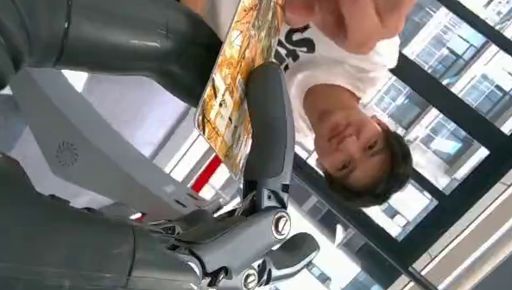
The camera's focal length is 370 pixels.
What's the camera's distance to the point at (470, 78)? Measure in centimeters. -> 327 centimeters
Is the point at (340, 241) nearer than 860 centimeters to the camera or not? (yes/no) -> yes
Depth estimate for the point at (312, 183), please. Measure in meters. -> 3.58 meters
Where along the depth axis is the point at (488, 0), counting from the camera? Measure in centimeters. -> 316 centimeters
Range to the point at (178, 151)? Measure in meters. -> 3.47 meters
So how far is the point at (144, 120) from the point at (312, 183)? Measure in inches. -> 66 inches
